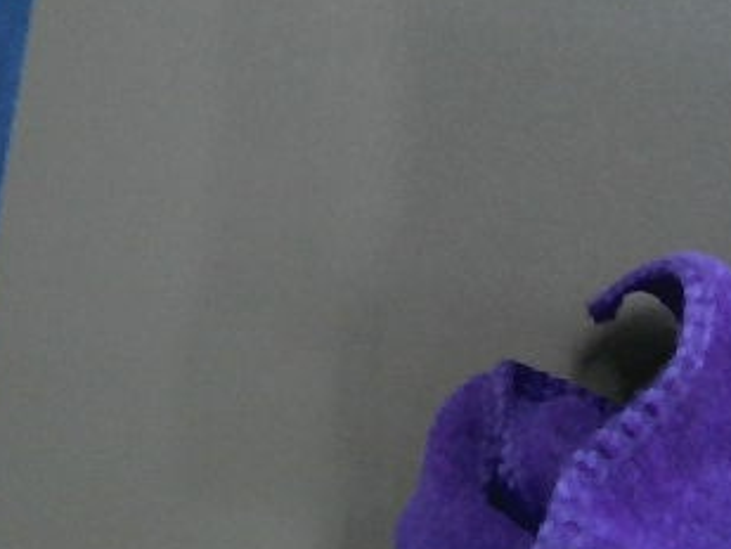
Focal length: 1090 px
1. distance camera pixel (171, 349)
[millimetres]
Looks like 225 millimetres.
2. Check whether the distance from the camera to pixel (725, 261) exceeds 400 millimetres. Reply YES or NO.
NO.
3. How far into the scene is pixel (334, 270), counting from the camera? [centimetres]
Approximately 21.7 centimetres.
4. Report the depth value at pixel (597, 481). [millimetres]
The camera is 145 millimetres from pixel (597, 481).
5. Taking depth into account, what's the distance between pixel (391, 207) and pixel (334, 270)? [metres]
The distance is about 0.017 metres.
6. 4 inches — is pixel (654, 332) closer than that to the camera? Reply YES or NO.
NO.
